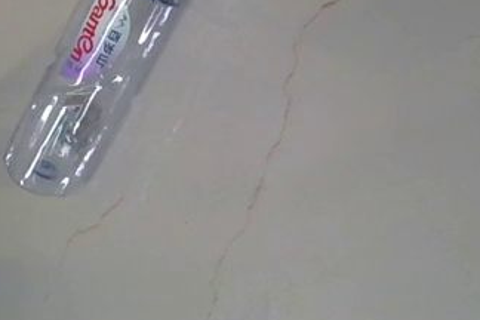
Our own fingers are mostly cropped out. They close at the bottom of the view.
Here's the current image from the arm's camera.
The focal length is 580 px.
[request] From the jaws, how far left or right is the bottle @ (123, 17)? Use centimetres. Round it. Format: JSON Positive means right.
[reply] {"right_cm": -8}
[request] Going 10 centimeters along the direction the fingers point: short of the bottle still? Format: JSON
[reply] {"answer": true}
